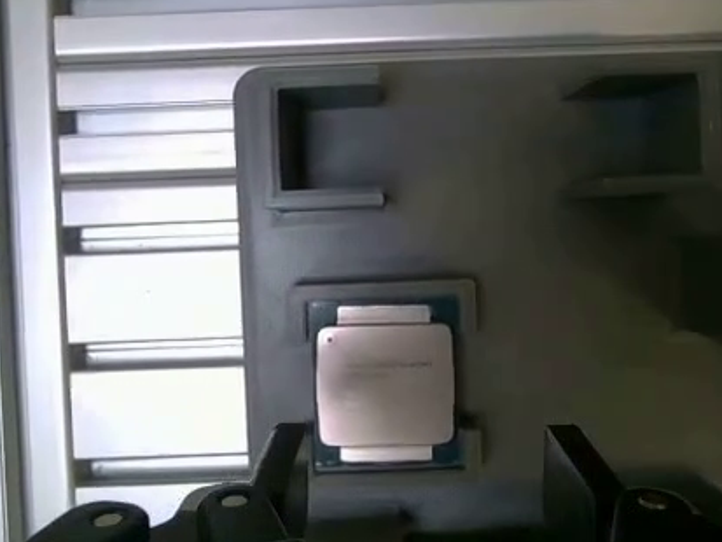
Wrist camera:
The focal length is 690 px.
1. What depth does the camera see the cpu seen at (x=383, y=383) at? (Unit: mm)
210 millimetres
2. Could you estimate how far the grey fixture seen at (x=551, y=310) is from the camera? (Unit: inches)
8.8 inches
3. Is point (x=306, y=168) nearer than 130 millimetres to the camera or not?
No
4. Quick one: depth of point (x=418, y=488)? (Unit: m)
0.228 metres
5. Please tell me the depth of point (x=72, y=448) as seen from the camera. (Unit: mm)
237 millimetres
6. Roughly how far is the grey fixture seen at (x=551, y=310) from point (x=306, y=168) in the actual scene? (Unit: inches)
3.6 inches
